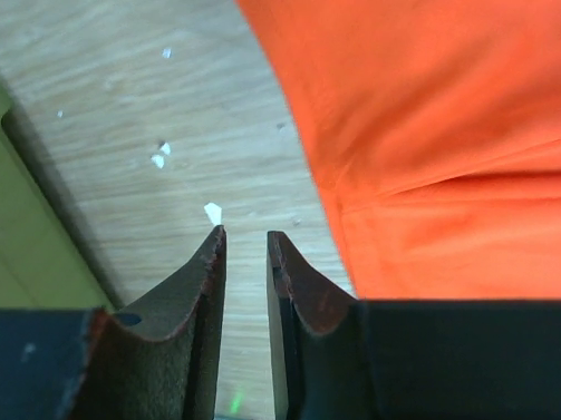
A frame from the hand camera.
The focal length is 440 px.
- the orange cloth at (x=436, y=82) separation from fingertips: 90mm
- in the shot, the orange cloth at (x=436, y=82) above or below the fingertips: above
